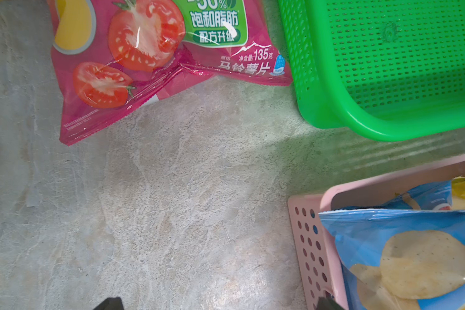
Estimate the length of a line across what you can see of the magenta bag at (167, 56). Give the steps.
Actual size ≈ 16.5 cm
Edges: (54, 68), (273, 45)
Apparent size = √((273 − 54)² + (68 − 45)²) = 220 px
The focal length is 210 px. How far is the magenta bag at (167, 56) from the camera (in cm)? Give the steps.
Distance from the camera = focal length × actual size ÷ apparent size = 210 × 16.5 ÷ 220 = 15.8 cm
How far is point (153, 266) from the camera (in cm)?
22.3
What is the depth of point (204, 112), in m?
0.236
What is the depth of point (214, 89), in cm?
23.9
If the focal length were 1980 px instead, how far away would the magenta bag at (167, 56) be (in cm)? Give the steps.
Distance from the camera = focal length × actual size ÷ apparent size = 1980 × 16.5 ÷ 220 = 148.5 cm
